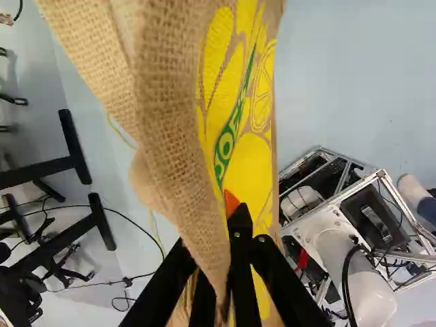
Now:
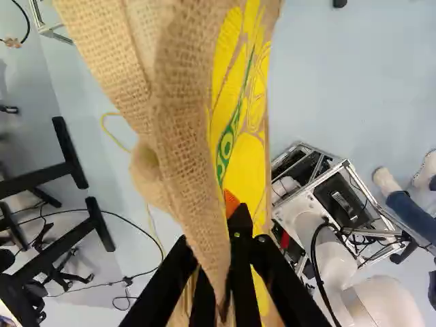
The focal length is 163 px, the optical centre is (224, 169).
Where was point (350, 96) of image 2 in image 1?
[375, 93]
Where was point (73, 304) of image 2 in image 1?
[73, 301]
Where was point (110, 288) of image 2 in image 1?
[109, 288]
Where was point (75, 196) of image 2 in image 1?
[79, 191]
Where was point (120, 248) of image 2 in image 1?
[121, 247]
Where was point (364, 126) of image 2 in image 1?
[390, 127]
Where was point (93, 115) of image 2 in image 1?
[99, 109]
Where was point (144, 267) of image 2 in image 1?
[144, 269]
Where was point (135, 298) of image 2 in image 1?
[134, 300]
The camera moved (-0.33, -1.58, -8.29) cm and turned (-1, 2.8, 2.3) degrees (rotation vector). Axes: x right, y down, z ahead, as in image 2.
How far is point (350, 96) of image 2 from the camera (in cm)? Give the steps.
Same point in image 1: (375, 93)
Lens distortion: too large to triangulate
Depth ≈ 100.6 cm
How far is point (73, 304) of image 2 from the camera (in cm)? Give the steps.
Same point in image 1: (73, 301)
Lens distortion: too large to triangulate
Depth ≈ 193.9 cm
